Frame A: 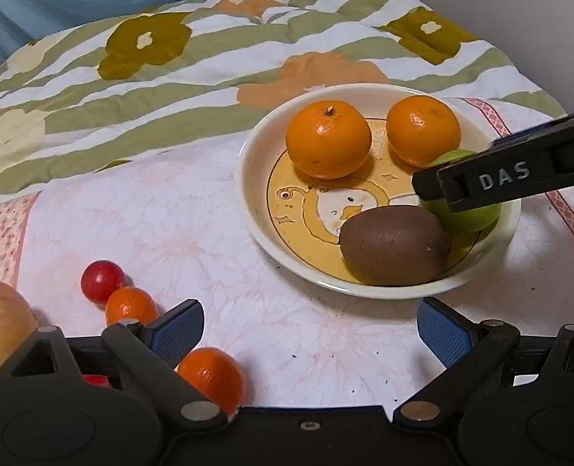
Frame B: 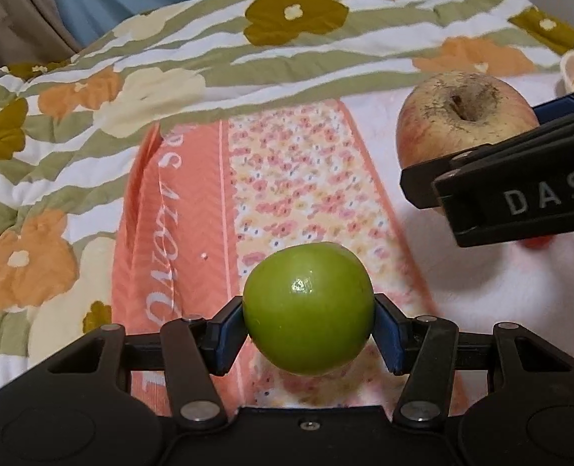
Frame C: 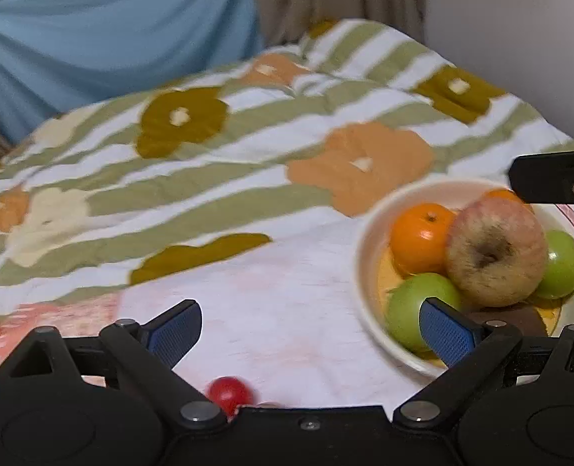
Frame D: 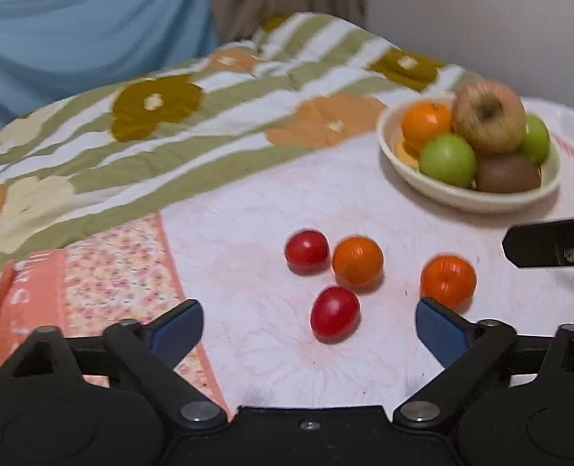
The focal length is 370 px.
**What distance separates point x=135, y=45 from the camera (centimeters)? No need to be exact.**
123cm.

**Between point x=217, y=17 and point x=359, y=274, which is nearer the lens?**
The nearer one is point x=359, y=274.

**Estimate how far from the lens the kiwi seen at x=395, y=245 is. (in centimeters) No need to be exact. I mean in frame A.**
I'd estimate 20cm.

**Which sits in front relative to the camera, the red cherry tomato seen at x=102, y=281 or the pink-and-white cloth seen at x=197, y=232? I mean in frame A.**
The nearer one is the red cherry tomato.

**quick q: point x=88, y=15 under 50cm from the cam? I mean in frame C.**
No

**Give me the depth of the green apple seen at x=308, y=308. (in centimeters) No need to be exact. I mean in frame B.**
It's roughly 12cm from the lens.

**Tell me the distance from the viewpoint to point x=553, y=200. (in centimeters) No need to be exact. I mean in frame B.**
I'd say 6cm.

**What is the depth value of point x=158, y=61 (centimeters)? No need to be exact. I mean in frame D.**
I'd say 132cm.

